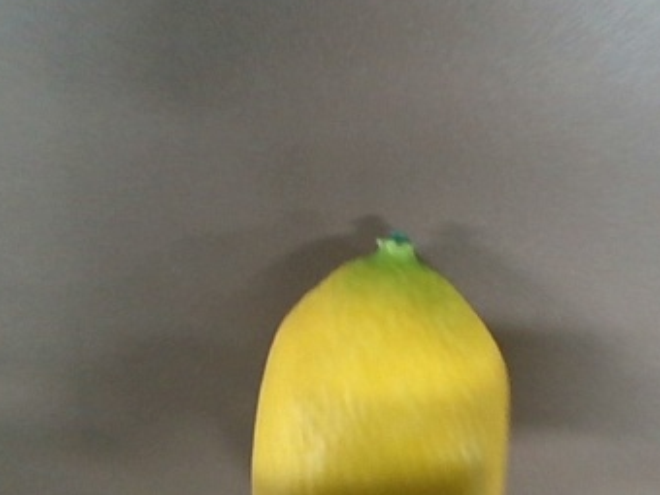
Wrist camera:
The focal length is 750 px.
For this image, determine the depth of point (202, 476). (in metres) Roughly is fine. 0.23m from the camera.
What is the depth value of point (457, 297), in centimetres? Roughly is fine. Roughly 18cm from the viewpoint.
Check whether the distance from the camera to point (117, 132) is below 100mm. Nope.
